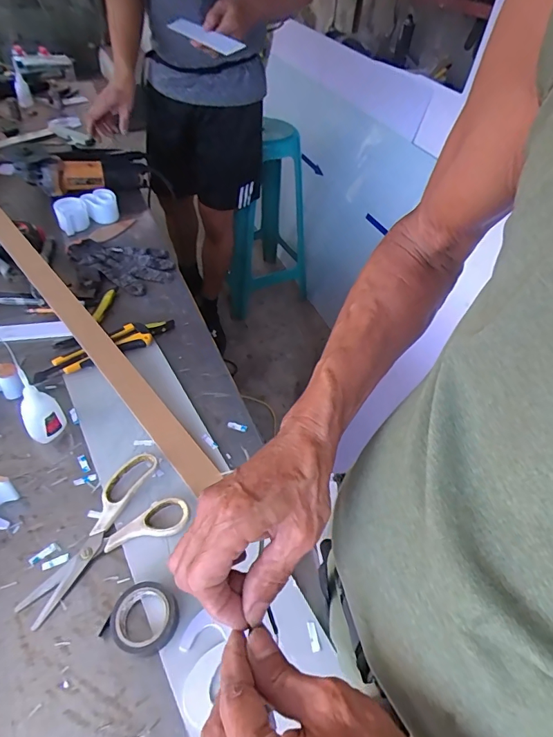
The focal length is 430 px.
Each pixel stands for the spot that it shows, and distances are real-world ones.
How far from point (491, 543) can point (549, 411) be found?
3.00 inches

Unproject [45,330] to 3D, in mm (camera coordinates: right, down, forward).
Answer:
(-353, -58, 662)

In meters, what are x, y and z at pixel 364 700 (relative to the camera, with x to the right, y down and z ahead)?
(0.044, 0.167, 0.217)

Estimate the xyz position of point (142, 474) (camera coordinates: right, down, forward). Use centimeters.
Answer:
(-15.3, 12.2, 49.5)

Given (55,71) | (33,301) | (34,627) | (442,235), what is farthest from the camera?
(55,71)

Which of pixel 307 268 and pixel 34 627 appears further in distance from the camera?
pixel 307 268

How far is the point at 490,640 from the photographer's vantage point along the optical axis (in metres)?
0.206

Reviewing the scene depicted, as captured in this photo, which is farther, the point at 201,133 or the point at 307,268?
the point at 307,268

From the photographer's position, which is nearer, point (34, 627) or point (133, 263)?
point (34, 627)

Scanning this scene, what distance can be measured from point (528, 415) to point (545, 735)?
0.466ft

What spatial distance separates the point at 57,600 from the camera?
41.4cm

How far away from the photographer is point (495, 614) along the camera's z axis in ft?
0.649

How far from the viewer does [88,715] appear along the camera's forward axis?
1.174ft

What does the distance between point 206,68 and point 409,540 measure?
4.107 ft

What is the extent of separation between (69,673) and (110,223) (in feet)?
2.576

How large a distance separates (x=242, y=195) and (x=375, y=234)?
105.0 cm

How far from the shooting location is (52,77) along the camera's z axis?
1.340 meters

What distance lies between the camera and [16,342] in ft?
2.094

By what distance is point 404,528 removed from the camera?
10.06 inches

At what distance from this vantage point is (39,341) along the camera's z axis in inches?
25.53

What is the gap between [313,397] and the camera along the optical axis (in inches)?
12.68

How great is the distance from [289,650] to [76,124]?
1.319 metres

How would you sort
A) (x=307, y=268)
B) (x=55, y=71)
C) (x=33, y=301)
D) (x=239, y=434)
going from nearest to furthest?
1. (x=239, y=434)
2. (x=33, y=301)
3. (x=55, y=71)
4. (x=307, y=268)
